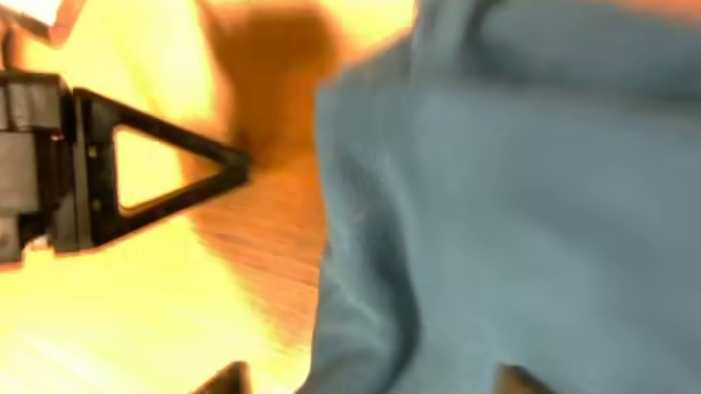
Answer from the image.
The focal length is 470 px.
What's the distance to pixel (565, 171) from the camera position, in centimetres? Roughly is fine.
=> 17 centimetres
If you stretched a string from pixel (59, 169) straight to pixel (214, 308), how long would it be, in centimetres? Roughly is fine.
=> 13 centimetres
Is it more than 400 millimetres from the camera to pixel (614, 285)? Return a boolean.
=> False
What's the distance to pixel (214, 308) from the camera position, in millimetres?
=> 284 millimetres
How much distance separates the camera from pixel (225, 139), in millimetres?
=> 261 millimetres
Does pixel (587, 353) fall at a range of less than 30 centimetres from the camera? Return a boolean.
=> True
